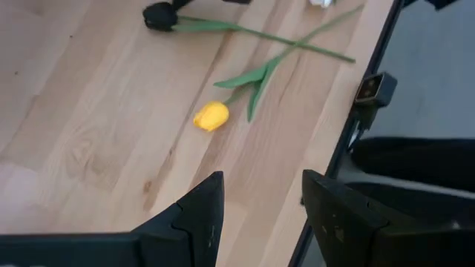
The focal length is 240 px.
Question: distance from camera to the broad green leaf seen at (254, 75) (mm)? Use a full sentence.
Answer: The broad green leaf seen at (254, 75) appears at a camera distance of 368 millimetres.

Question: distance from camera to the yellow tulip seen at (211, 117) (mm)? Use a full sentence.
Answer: The yellow tulip seen at (211, 117) appears at a camera distance of 324 millimetres.

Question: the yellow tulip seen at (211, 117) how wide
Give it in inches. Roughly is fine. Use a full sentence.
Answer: To grasp the yellow tulip seen at (211, 117), the gripper must open about 2 inches.

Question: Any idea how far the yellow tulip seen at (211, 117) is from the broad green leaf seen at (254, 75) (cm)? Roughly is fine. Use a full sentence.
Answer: A straight line from the yellow tulip seen at (211, 117) to the broad green leaf seen at (254, 75) would be 10 centimetres long.

